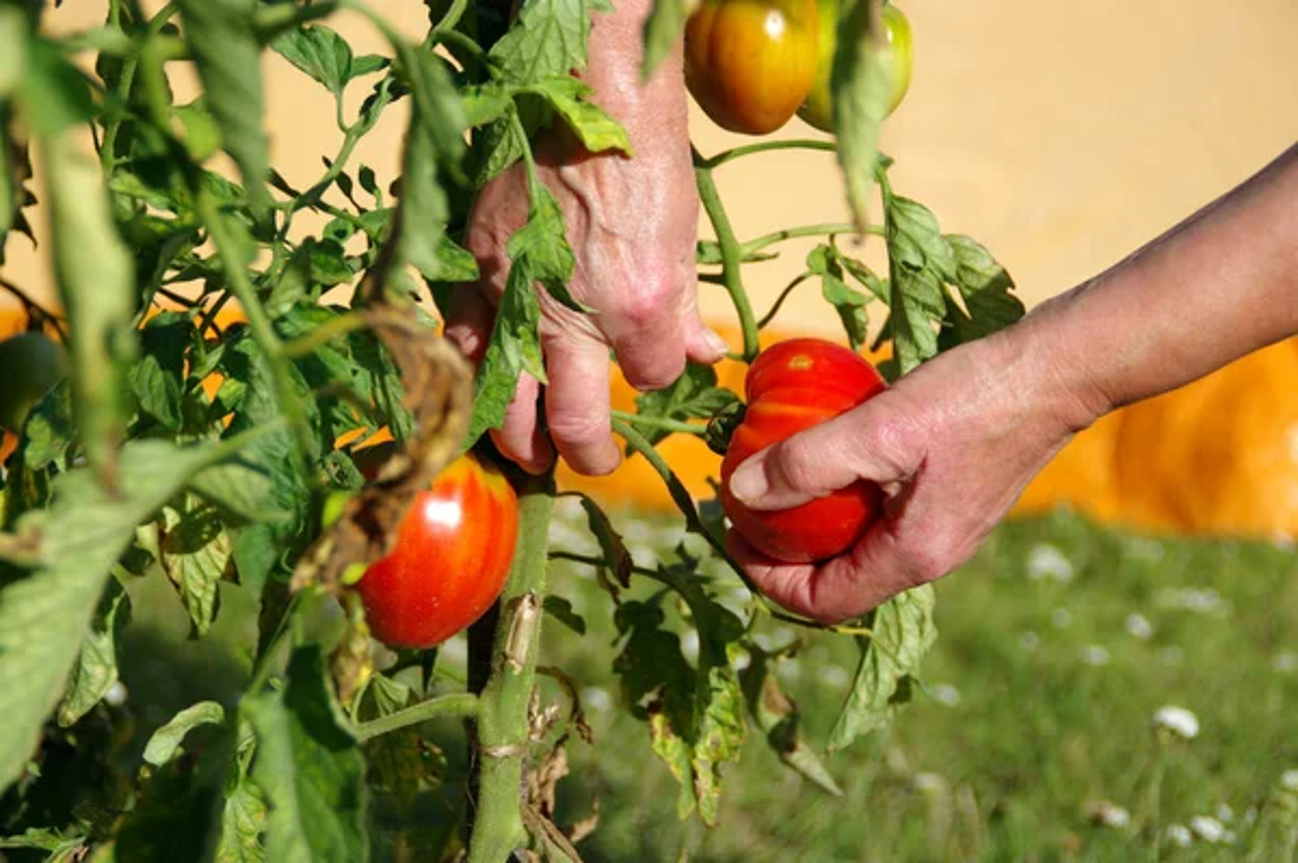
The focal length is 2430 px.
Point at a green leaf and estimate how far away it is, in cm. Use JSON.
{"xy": [91, 293], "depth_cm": 68.9}
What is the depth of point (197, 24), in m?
0.767
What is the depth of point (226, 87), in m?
0.765
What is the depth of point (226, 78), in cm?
76.5
